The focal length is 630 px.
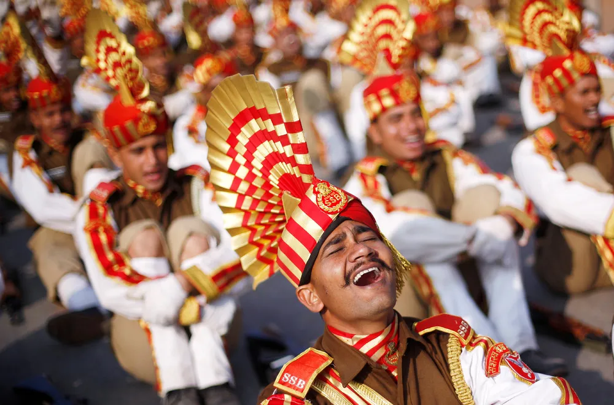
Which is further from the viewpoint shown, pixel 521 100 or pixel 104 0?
pixel 104 0

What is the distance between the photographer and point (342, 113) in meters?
7.68

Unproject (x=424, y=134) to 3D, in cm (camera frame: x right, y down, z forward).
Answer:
(70, -41, 375)

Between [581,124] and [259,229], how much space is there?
2451mm

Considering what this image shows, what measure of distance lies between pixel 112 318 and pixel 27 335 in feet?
3.80

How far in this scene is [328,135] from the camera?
7.05 meters

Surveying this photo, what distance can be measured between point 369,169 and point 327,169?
3544mm

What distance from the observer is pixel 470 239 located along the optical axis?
324cm

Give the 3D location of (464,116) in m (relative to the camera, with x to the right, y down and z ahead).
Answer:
(1.83, -1.00, 7.36)

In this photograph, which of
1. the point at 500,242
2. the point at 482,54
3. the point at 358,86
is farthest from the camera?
the point at 482,54

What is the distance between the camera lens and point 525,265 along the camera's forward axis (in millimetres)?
4438

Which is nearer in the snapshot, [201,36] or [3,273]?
[3,273]

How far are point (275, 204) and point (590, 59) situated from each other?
8.30 ft

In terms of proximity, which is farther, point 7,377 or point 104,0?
point 104,0

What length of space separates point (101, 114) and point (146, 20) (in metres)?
4.30

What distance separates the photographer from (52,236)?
470cm

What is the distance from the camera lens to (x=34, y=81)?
15.3 feet

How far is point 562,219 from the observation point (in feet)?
11.9

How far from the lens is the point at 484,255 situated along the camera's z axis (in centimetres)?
328

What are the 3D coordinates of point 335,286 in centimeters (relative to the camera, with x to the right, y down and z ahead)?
(9, 27, 202)

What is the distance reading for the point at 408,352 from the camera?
6.74 feet

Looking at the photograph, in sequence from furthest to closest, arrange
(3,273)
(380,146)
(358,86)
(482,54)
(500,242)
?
(482,54)
(358,86)
(3,273)
(380,146)
(500,242)

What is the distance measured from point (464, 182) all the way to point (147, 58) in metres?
4.49
